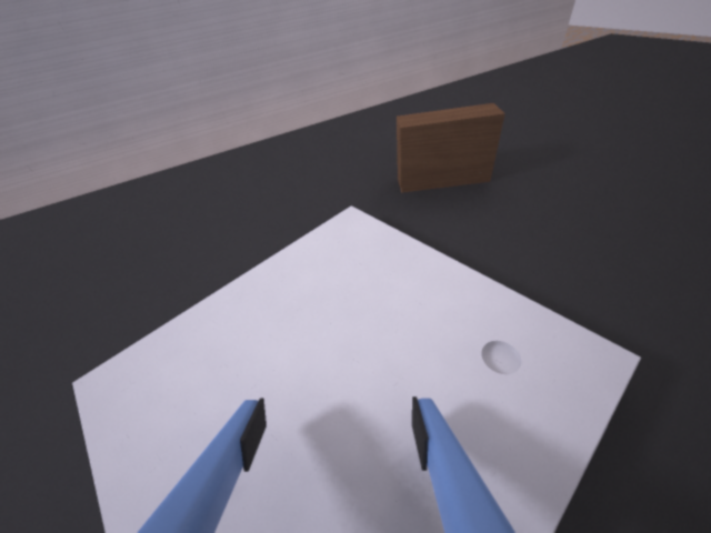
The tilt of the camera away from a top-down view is 45 degrees.
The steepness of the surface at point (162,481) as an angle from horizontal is 0 degrees.
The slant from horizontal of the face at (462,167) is 90 degrees.
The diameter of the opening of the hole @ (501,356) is 1.9 centimetres.
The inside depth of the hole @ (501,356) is 0.4 centimetres.
